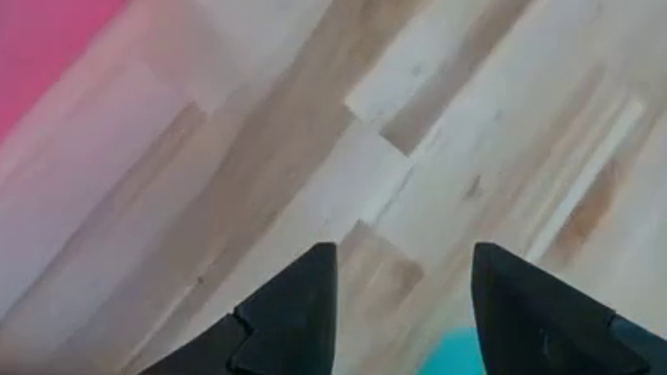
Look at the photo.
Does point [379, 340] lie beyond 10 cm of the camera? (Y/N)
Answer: Y.
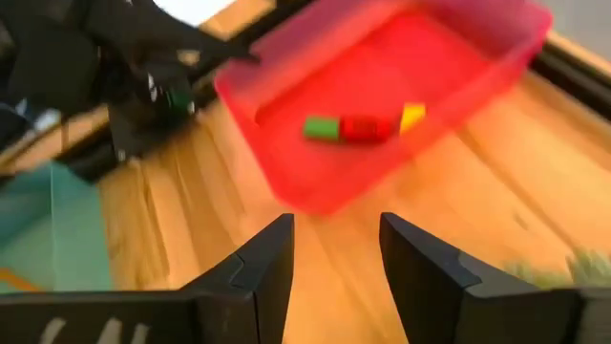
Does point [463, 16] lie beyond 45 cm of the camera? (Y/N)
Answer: N.
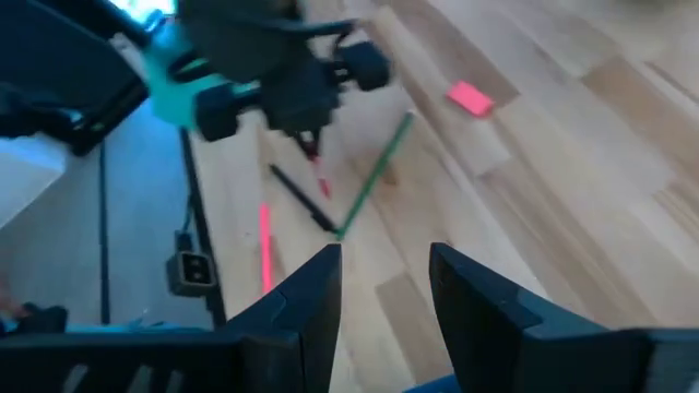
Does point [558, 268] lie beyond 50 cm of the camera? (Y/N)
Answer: N.
